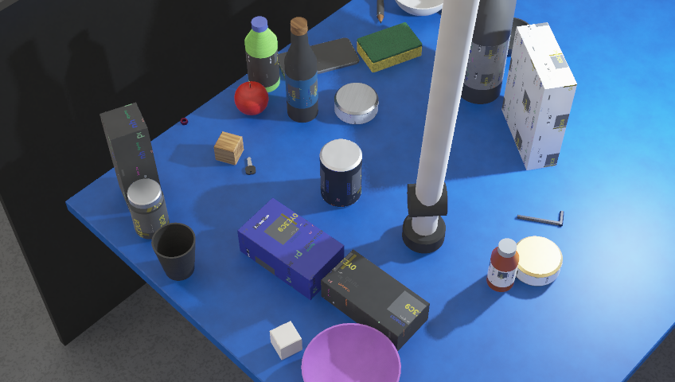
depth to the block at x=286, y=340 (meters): 1.66
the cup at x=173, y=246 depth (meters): 1.78
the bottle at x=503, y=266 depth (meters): 1.70
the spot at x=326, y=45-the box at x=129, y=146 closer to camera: box at x=129, y=146
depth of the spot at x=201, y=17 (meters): 2.35
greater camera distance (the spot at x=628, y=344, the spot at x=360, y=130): spot at x=360, y=130
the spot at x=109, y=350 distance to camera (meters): 2.69
